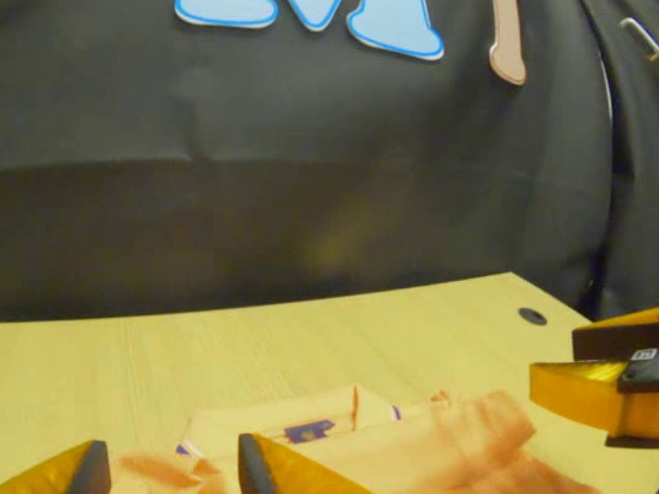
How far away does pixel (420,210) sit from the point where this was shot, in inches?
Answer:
Maybe 23.1 inches.
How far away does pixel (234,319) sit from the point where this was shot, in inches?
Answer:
Maybe 16.7 inches.
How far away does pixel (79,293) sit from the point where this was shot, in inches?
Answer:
Maybe 15.8 inches.
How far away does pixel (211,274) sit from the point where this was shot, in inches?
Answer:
Maybe 18.7 inches.
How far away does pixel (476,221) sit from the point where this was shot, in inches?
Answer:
Maybe 25.8 inches.
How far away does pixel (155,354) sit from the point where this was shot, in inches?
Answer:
Maybe 13.4 inches.
